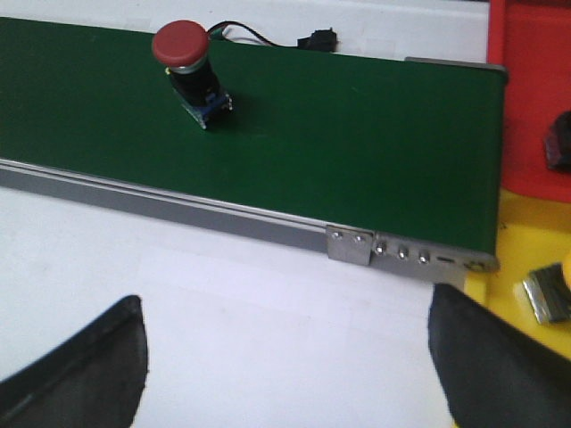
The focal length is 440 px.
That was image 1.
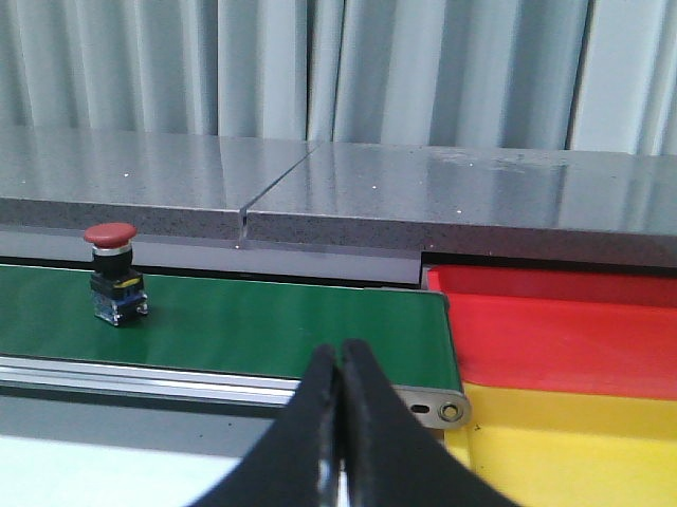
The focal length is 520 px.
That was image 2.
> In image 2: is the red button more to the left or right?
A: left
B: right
A
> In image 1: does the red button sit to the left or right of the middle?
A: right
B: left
B
